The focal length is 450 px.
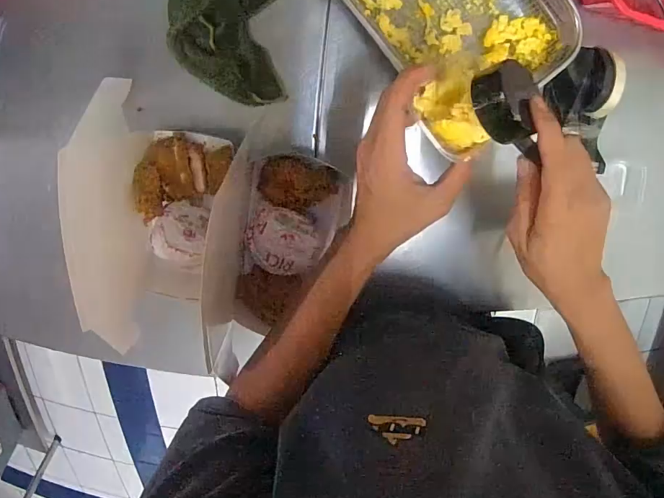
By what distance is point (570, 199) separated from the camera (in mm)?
271

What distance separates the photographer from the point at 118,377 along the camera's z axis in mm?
1609

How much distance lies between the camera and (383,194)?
33.7 centimetres

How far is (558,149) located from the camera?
25.9 cm

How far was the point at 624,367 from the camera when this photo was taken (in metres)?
0.321

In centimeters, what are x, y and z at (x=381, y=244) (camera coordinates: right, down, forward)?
(3.9, -0.3, 35.7)

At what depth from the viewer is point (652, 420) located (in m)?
0.310

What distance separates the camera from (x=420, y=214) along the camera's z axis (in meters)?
0.346

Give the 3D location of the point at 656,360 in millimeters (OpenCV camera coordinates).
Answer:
(1408, 579, 1575)

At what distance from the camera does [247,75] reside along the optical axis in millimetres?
455

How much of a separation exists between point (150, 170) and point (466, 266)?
392 millimetres

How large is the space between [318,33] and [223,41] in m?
0.108

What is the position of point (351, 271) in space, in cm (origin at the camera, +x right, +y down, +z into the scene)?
(1.6, 1.9, 37.1)

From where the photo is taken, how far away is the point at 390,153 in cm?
32.1
